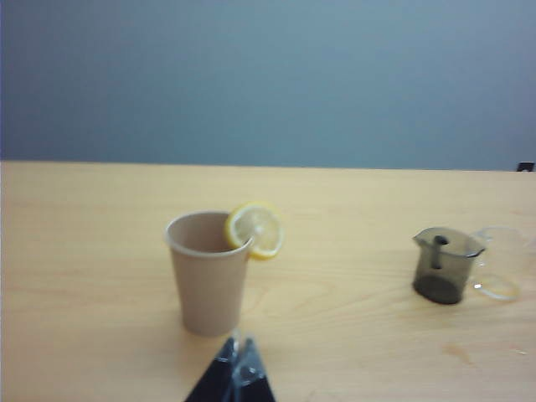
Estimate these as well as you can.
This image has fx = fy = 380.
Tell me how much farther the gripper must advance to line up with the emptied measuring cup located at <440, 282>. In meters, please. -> 0.237 m
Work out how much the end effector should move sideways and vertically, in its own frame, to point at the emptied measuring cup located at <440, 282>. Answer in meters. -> Right by 0.175 m, down by 0.181 m
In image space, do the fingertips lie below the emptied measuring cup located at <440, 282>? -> Yes
